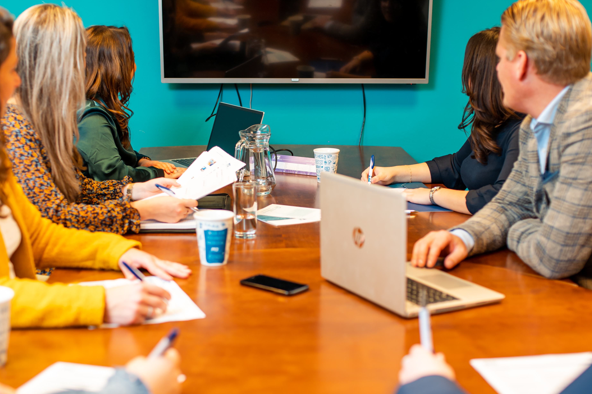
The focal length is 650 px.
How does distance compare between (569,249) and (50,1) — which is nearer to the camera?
(569,249)

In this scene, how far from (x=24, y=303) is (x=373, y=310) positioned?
0.61 m

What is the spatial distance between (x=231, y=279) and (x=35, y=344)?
43cm

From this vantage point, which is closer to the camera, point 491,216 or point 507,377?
point 507,377

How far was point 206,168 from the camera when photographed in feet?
6.97

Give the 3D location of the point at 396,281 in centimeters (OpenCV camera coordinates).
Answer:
(18, 15, 114)

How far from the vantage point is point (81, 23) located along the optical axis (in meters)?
1.83

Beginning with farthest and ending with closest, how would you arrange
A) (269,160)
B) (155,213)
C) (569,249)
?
(269,160), (155,213), (569,249)

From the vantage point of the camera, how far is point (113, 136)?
2409mm

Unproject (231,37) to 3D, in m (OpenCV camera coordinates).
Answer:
(-0.37, -0.91, 3.66)

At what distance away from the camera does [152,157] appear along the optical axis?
3.04 m

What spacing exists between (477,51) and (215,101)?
1.87m

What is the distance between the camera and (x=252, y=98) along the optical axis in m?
3.84

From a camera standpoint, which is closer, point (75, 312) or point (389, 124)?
point (75, 312)

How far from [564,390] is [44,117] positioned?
1529 mm

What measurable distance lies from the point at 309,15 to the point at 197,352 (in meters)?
2.94

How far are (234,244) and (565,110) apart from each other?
862 millimetres

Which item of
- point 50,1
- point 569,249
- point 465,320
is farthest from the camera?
point 50,1

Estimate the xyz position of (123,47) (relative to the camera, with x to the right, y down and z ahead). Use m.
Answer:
(-0.65, -0.57, 2.43)

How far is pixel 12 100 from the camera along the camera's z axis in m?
1.74

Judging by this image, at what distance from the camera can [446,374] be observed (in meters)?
0.87

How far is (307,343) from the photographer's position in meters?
1.06

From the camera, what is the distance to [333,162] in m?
2.42
